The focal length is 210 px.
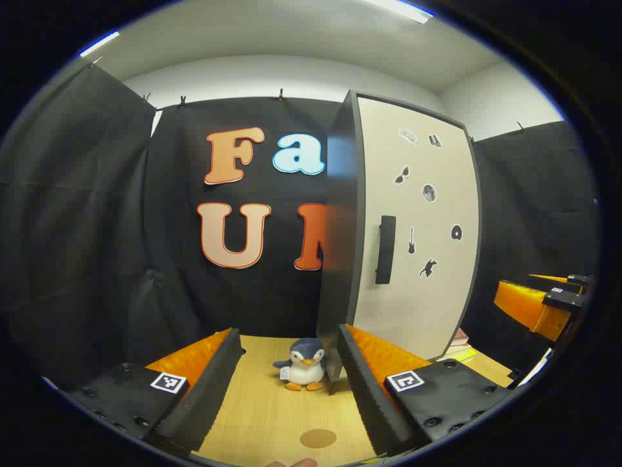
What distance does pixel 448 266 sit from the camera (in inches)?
16.96

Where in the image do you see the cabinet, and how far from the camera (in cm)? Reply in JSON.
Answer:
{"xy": [340, 213], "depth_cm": 54.2}

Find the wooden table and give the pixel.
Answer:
[263, 416]

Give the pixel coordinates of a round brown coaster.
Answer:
[317, 438]

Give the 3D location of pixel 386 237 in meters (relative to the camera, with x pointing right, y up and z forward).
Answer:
(0.144, -0.009, 0.377)

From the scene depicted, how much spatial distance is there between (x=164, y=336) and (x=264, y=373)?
0.562 metres

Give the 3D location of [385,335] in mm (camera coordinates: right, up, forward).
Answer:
(186, -272, 418)

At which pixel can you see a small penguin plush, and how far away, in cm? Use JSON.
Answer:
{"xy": [305, 364], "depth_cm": 48.9}

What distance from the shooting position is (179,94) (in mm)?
798

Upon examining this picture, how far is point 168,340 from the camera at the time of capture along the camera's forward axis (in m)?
0.714

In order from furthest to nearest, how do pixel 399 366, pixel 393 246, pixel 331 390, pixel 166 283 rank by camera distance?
1. pixel 166 283
2. pixel 331 390
3. pixel 393 246
4. pixel 399 366

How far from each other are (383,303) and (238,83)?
139.7 centimetres

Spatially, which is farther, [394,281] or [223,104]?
[223,104]

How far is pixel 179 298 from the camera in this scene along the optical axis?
80.0 centimetres

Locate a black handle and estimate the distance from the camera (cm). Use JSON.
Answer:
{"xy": [386, 250], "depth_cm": 37.6}

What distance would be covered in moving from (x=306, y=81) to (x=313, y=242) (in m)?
1.096

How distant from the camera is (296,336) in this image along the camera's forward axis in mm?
874

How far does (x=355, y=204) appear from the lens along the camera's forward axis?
0.420 metres

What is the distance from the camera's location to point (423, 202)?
1.352ft

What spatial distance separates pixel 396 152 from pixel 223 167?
74.6cm

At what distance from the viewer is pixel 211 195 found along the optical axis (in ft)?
2.732

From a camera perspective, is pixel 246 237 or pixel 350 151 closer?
pixel 350 151
